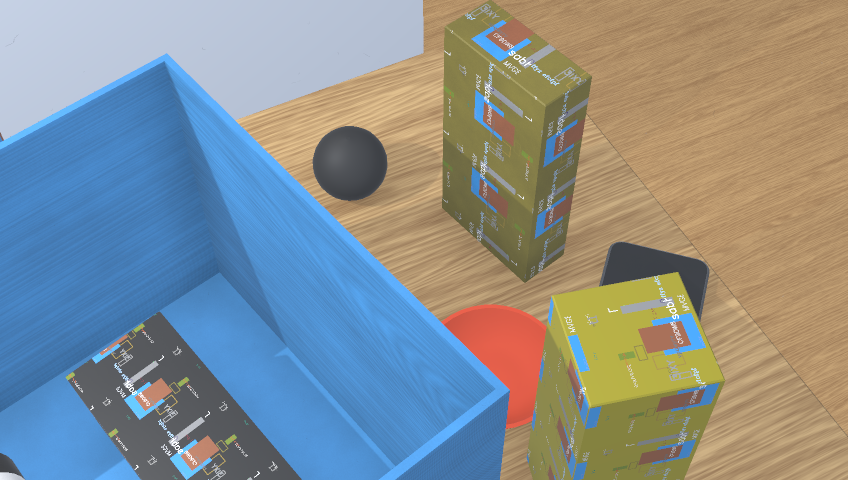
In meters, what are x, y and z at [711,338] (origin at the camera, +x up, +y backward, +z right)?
(-0.071, -0.804, 0.206)

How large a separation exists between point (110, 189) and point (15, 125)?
1.470 ft

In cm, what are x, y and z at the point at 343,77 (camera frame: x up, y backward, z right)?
(18.3, -125.8, -9.0)

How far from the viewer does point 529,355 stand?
0.787 m

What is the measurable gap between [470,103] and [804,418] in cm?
31.3

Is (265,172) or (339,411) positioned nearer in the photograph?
(265,172)

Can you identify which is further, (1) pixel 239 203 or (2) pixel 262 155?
(1) pixel 239 203

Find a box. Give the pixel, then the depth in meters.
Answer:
[510,137], 0.734 meters

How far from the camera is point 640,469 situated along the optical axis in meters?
0.628

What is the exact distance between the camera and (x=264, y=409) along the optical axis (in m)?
0.768

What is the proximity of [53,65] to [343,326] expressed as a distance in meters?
0.544

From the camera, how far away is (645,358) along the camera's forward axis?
0.568 meters

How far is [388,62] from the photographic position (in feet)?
4.178

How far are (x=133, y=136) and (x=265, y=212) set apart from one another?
98 mm

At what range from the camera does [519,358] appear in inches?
31.07

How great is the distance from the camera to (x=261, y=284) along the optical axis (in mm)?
762

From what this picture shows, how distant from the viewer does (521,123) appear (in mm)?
714

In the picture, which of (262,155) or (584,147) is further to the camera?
(584,147)
